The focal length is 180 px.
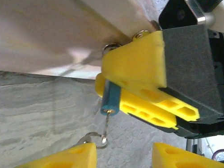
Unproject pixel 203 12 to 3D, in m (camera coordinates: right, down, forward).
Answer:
(0.080, -0.062, 0.148)

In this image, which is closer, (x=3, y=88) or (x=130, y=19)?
(x=130, y=19)

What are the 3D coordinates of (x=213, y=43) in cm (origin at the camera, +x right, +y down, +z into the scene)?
(6.9, -2.8, 11.5)

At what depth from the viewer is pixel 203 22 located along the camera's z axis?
0.147m

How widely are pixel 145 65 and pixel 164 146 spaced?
4.2 centimetres

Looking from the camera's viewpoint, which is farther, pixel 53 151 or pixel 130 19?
pixel 53 151

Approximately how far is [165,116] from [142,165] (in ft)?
0.396

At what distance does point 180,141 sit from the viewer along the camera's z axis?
37.5 centimetres

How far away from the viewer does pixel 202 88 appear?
3.45 inches

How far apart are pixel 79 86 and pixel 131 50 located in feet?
0.300

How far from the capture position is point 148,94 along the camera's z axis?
99 mm

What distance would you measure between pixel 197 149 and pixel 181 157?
443 millimetres

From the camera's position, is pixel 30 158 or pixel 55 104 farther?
pixel 55 104

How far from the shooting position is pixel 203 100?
8.6cm

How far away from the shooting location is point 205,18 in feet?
0.483

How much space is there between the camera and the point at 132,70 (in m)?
0.094

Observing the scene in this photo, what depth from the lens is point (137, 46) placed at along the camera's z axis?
98 millimetres

